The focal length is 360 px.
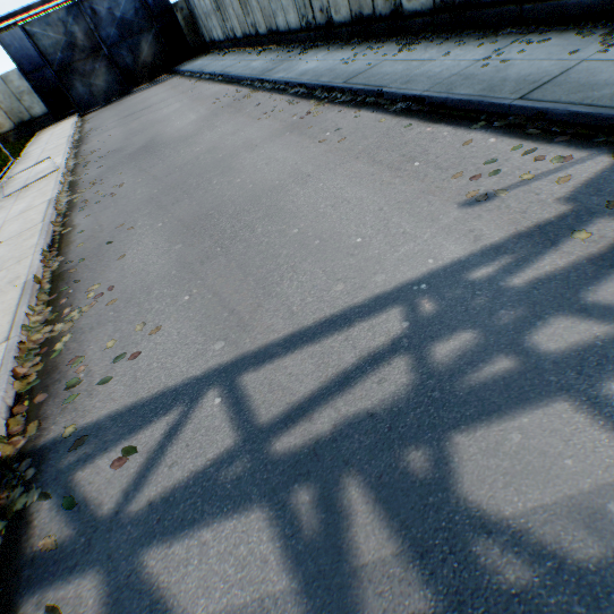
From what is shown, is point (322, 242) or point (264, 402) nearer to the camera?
point (264, 402)

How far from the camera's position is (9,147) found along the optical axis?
22101 mm

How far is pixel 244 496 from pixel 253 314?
186cm

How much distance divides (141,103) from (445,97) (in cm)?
1915

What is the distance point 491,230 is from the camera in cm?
375

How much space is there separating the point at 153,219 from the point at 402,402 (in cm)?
602

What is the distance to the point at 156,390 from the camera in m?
3.67

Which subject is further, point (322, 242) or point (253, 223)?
point (253, 223)

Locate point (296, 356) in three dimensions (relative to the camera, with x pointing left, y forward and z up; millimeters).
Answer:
(104, 3414, -451)

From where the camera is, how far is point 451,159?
496cm

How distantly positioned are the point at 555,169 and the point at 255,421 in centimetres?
425

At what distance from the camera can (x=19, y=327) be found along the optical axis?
16.7 ft

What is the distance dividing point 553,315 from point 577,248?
2.75ft

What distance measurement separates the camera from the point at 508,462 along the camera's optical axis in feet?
7.61

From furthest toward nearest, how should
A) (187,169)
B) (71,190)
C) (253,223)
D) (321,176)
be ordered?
(71,190), (187,169), (321,176), (253,223)

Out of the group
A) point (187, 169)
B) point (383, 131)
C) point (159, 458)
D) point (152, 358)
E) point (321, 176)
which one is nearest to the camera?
point (159, 458)

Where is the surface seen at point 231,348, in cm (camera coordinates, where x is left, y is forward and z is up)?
(78, 375, -42)

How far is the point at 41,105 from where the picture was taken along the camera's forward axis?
24005mm

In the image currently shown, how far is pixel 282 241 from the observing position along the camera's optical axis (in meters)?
4.85

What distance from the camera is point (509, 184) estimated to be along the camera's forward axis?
4185 mm

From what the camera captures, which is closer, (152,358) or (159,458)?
(159,458)

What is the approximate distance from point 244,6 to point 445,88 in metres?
16.4

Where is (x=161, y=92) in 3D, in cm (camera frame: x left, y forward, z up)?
(835, 1984, 1232)
